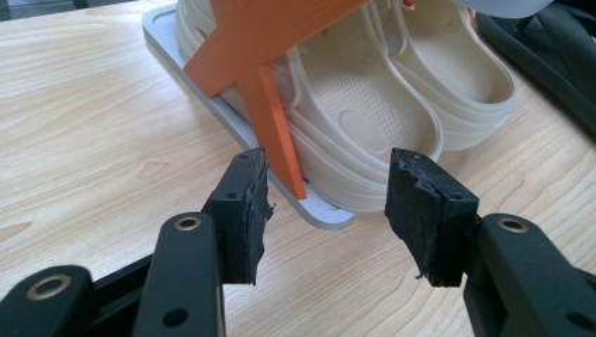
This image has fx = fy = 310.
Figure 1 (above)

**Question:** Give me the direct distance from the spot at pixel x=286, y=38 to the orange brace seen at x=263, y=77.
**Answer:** It's about 0.033 meters.

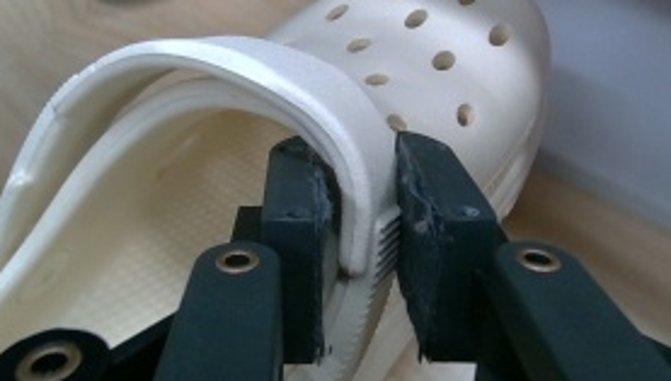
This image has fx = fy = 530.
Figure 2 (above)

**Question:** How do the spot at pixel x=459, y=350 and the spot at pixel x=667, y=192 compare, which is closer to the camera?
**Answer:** The nearer one is the spot at pixel x=459, y=350.

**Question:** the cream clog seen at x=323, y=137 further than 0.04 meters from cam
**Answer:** yes

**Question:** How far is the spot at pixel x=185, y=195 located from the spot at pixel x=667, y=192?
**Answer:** Around 0.178 meters, point to point.

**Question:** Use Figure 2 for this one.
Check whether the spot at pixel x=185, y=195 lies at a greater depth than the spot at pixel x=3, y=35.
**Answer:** no

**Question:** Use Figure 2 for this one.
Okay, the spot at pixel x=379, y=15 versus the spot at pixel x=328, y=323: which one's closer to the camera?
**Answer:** the spot at pixel x=328, y=323

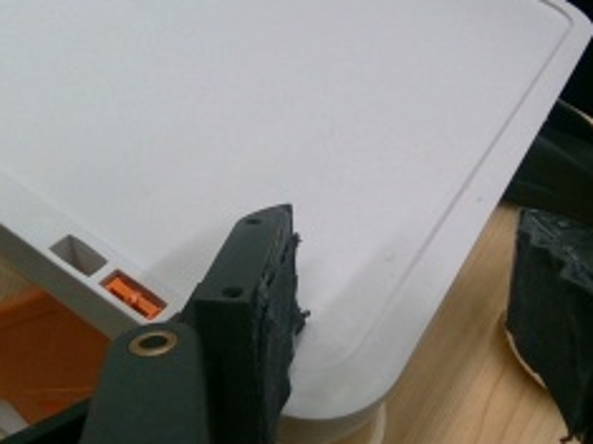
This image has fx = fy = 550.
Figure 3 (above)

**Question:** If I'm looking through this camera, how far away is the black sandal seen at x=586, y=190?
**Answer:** The black sandal seen at x=586, y=190 sits about 0.388 meters away.

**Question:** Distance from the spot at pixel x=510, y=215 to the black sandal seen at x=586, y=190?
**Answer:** Roughly 0.057 meters.

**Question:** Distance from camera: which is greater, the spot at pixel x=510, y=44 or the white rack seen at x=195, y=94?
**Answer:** The spot at pixel x=510, y=44 is the farther one.

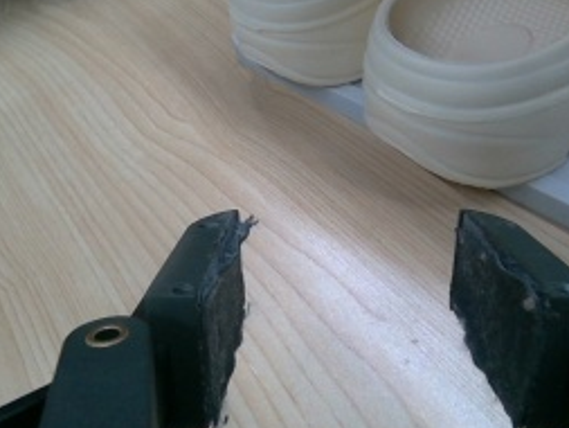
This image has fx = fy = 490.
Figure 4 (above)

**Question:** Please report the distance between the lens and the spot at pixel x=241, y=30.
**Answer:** About 0.233 meters from the camera.

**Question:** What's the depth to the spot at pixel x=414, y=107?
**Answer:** I'd estimate 0.166 meters.

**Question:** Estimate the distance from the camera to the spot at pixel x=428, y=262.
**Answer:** It's roughly 0.187 meters from the lens.

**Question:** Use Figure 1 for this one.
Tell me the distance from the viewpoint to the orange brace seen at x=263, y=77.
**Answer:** The depth is 0.163 meters.

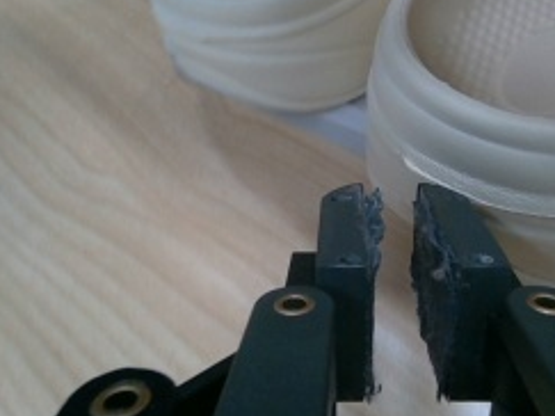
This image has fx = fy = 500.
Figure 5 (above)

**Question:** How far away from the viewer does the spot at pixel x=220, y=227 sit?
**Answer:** Close to 0.167 meters.

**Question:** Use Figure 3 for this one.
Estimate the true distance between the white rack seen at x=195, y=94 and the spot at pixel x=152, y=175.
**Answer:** Close to 0.037 meters.

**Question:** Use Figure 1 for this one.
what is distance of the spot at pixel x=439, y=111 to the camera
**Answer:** It's 0.217 meters away.

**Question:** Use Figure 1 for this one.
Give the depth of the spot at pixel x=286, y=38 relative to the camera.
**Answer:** The spot at pixel x=286, y=38 sits about 0.134 meters away.

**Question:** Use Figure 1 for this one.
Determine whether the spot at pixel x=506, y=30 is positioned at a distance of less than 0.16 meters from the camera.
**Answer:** no

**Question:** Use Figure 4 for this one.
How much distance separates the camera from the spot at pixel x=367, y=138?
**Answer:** Somewhere near 0.232 meters.

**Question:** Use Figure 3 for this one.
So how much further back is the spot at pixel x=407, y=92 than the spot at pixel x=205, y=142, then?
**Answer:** The gap is 0.029 meters.

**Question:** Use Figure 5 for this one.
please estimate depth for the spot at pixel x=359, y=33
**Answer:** Close to 0.143 meters.

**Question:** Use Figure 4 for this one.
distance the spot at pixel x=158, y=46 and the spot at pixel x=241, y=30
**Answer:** roughly 0.108 meters

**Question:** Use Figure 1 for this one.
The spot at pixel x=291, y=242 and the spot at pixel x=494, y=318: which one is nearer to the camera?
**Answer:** The nearer one is the spot at pixel x=494, y=318.

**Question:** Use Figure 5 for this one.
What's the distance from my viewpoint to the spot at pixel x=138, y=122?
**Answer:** Looks like 0.203 meters.

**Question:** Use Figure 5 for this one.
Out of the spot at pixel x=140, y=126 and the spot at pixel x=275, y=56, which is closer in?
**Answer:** The spot at pixel x=275, y=56, I think.

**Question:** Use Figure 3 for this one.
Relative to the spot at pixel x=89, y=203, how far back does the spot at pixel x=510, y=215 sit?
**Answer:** The spot at pixel x=510, y=215 is 0.291 meters farther back.

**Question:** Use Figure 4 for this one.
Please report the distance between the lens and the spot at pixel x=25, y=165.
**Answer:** Depth: 0.276 meters.

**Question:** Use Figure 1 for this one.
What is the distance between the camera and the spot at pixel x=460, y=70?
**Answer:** 0.256 meters from the camera.

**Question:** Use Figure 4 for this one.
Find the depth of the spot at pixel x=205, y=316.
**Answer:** It's roughly 0.073 meters from the lens.

